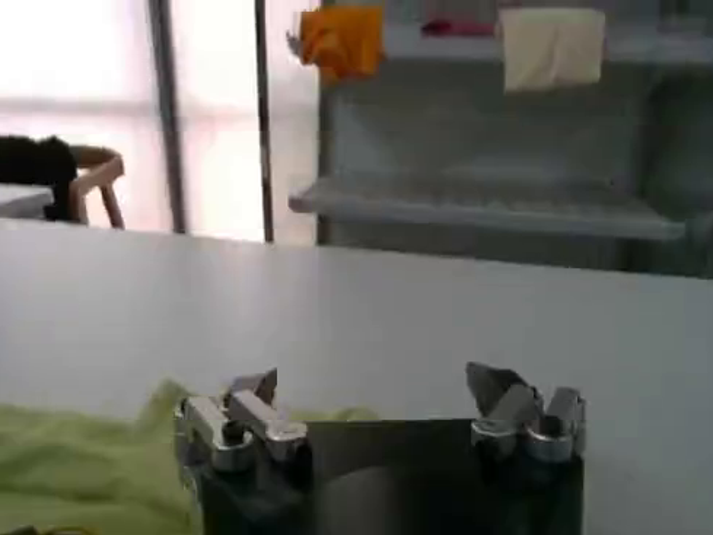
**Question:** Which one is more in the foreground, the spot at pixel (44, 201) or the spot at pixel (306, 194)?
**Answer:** the spot at pixel (44, 201)

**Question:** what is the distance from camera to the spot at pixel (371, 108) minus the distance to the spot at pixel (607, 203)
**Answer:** ~0.25 m

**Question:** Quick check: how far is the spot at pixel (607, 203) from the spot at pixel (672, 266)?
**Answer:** ~0.22 m

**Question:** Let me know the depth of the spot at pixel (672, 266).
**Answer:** ~1.16 m

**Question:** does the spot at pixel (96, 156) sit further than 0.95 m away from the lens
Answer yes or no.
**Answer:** yes

